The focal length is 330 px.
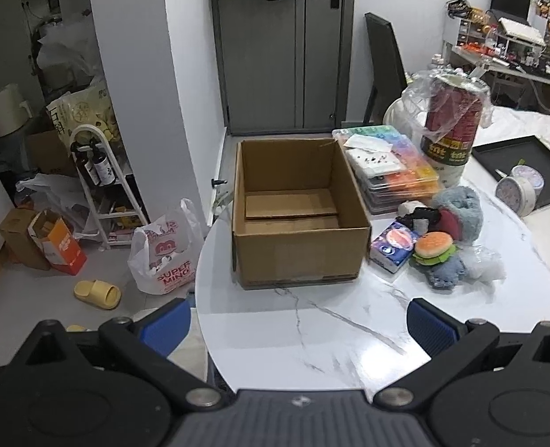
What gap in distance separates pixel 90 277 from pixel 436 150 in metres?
1.406

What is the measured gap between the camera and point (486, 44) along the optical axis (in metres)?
1.308

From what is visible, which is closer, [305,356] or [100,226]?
[305,356]

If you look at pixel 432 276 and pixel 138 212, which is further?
pixel 138 212

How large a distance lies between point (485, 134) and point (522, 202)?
56.1 centimetres

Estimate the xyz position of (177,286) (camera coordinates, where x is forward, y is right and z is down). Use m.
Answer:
(1.220, -0.380, 0.240)

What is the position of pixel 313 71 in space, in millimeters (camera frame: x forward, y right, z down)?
(1827, 218, -916)

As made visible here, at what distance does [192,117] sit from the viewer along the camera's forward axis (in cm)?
118.1

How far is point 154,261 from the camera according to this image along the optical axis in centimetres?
110.9

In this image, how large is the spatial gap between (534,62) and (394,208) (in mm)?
1987

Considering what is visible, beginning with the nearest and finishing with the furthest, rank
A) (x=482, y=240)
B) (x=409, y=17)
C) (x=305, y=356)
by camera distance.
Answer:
(x=305, y=356), (x=482, y=240), (x=409, y=17)

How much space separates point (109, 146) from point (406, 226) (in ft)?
3.393

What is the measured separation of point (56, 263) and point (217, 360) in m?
1.305

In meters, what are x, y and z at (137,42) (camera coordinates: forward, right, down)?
(0.839, -0.433, -0.551)

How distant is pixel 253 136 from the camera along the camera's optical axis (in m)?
2.108

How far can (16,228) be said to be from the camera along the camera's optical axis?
3.844 ft

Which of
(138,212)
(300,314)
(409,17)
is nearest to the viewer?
(300,314)

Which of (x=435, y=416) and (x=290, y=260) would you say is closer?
(x=435, y=416)

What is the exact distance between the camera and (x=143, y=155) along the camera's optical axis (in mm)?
1121

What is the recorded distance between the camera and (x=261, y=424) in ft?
0.171

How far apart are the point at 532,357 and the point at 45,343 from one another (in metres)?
0.132

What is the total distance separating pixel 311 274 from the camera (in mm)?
397

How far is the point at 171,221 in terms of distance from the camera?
120.4 centimetres
